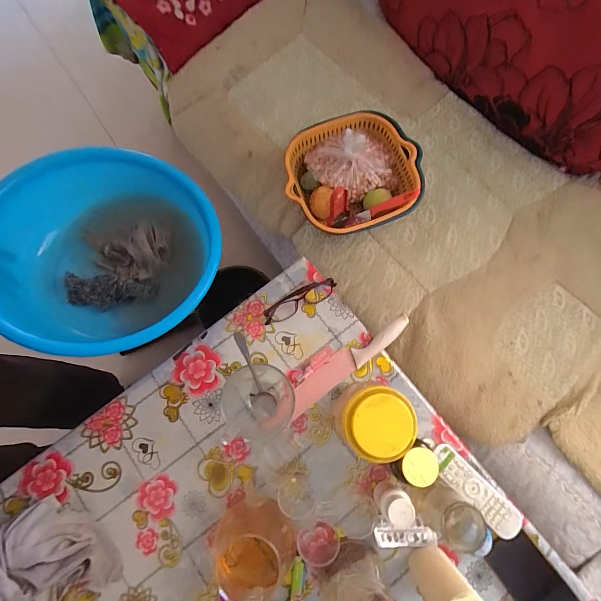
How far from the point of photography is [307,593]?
51.8cm

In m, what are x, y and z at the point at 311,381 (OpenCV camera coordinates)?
(0.019, 0.135, 0.594)

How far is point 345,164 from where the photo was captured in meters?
0.69

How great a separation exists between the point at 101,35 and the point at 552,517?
5.472ft

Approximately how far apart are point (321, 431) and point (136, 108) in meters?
1.35

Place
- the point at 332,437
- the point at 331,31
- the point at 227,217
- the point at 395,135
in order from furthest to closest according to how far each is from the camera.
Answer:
the point at 227,217 → the point at 331,31 → the point at 395,135 → the point at 332,437

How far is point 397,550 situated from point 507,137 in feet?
2.70

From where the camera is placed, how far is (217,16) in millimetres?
796

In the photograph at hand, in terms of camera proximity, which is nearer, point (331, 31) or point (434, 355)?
point (434, 355)

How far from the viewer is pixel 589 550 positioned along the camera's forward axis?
0.63 m

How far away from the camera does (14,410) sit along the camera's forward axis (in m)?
0.67

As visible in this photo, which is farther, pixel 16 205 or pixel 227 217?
pixel 227 217

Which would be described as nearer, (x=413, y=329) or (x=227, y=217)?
(x=413, y=329)

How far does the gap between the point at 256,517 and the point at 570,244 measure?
2.488 feet

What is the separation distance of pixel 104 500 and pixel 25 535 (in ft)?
0.33

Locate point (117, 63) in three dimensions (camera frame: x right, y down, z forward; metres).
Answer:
(-0.598, -0.775, 1.160)

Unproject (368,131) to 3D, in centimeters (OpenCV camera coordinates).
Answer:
(13.7, -34.4, 72.0)

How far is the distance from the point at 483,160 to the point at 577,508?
68.7 cm

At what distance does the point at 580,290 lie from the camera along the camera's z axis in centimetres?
69.9

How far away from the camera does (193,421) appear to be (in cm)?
58.0

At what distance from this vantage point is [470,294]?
694 mm

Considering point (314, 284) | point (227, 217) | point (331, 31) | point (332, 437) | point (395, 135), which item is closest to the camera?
point (332, 437)

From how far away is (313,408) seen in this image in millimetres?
584
